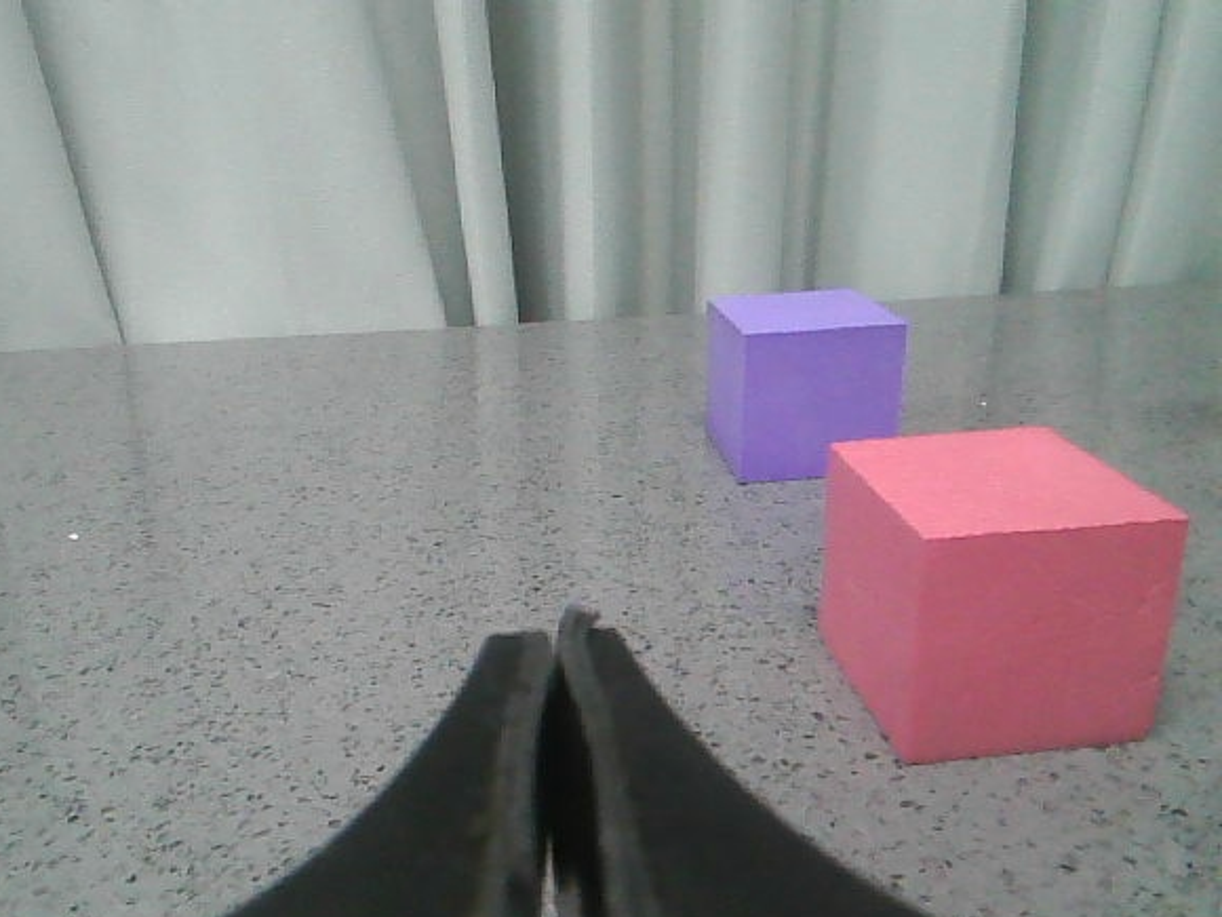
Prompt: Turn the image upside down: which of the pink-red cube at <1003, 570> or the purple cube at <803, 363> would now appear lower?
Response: The purple cube

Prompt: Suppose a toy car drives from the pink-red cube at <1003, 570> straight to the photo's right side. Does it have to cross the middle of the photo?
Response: No

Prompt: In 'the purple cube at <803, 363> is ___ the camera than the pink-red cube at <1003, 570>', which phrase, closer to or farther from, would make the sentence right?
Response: Farther from

